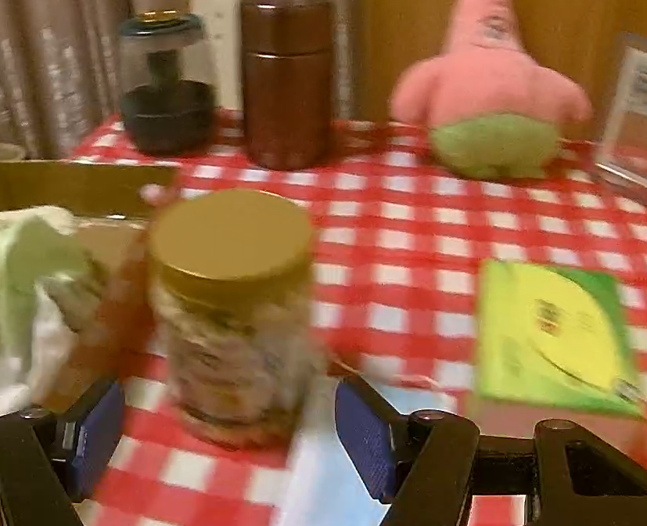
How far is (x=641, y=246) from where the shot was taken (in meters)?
0.527

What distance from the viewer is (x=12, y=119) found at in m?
1.837

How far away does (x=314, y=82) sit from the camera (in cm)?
61.0

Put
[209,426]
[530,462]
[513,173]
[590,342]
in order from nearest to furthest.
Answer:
[530,462] < [590,342] < [209,426] < [513,173]

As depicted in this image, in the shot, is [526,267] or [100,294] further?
[100,294]

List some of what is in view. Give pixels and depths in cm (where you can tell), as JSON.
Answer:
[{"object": "soft green tissue pack", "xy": [557, 333], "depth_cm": 31.3}, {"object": "brown canister", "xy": [283, 75], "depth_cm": 59.8}, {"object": "open cardboard box", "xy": [68, 181], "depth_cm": 53.7}, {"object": "dark glass jar", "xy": [166, 91]}, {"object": "gold-lidded jar", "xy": [232, 302], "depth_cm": 29.3}, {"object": "pink plush starfish", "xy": [490, 83], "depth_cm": 56.5}]

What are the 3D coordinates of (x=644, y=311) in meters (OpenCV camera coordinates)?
(0.280, 0.042, 0.451)

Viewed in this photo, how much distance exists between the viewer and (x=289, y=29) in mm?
571

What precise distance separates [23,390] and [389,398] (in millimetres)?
230

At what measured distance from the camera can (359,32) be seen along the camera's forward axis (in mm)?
1477

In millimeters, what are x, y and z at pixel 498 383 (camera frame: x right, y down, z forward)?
(92, 62, 289)

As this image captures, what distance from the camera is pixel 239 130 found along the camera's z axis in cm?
73.7

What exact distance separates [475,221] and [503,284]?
0.714 feet

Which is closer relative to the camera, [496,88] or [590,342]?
[590,342]

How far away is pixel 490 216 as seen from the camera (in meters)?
0.571

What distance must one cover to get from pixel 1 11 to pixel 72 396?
1798 millimetres

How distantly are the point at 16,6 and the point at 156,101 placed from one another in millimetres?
1404

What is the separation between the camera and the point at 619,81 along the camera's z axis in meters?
0.577
